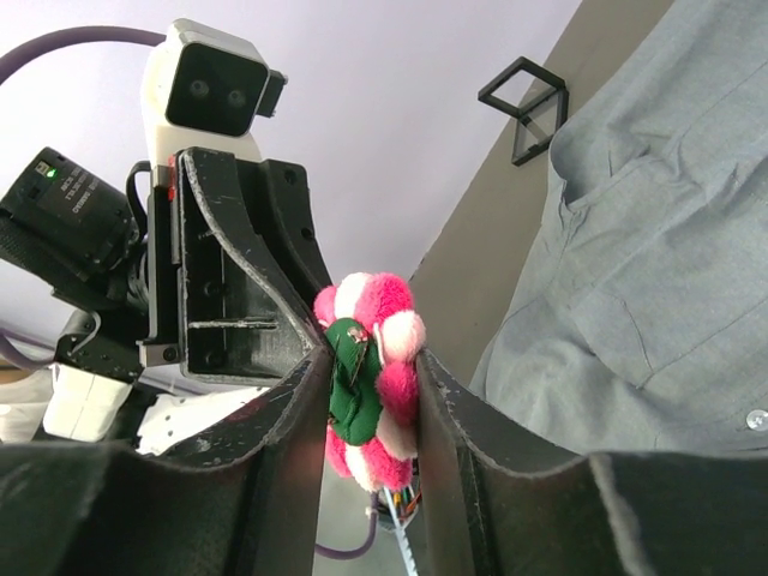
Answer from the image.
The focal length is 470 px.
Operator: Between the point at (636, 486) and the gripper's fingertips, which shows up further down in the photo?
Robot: the point at (636, 486)
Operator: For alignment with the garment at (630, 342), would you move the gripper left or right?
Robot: right
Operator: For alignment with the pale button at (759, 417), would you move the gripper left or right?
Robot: right
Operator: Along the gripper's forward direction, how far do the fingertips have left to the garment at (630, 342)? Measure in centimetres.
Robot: 9.5
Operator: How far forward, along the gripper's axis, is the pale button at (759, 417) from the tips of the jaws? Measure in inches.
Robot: 1.1
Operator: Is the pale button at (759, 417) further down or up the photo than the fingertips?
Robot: down
